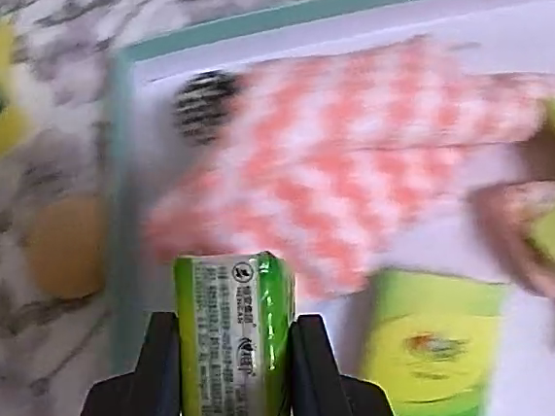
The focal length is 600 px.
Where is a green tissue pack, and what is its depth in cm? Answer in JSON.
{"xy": [238, 402], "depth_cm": 10.6}
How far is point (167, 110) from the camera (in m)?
0.307
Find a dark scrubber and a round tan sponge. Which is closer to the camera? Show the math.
Dark scrubber: pixel (207, 99), depth: about 23.7 cm
Round tan sponge: pixel (67, 247), depth: about 26.8 cm
Comparison: 23.7 < 26.8
Closer: dark scrubber
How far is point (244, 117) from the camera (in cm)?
19.4
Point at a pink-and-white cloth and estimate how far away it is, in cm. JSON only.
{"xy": [315, 157], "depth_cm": 19.9}
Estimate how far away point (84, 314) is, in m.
0.268
